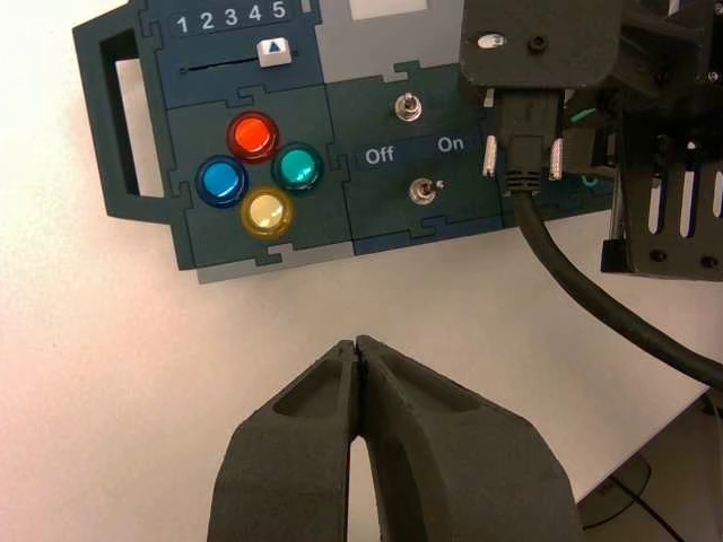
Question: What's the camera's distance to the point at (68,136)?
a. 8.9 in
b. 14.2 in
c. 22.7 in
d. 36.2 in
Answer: b. 14.2 in

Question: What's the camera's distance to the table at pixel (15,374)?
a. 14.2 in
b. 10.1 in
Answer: a. 14.2 in

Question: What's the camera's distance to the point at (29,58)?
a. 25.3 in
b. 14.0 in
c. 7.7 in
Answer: b. 14.0 in

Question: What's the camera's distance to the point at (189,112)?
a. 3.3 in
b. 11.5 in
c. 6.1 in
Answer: b. 11.5 in

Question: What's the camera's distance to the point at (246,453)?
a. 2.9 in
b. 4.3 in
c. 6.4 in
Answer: a. 2.9 in

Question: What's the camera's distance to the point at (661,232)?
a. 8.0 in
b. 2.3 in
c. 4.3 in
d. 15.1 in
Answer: a. 8.0 in

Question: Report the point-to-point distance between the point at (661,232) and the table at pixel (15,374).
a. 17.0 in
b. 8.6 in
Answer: a. 17.0 in

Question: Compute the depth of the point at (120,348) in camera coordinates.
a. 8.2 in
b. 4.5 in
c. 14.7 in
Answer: c. 14.7 in

